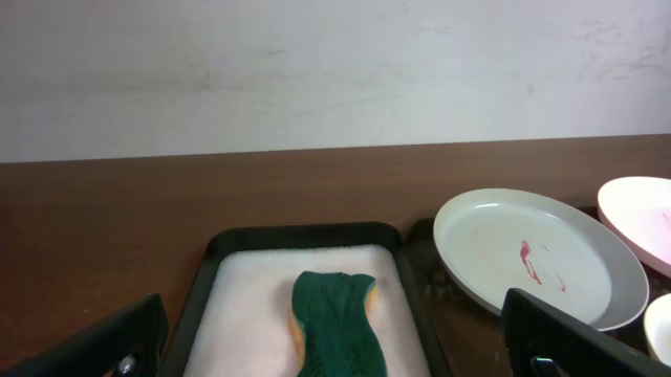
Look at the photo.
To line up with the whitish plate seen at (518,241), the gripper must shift right.
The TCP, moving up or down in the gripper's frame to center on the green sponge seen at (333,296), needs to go 0.129m down.
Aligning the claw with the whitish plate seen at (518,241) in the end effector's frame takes 0.195m right and 0.137m down.
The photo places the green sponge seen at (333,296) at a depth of 0.278m.
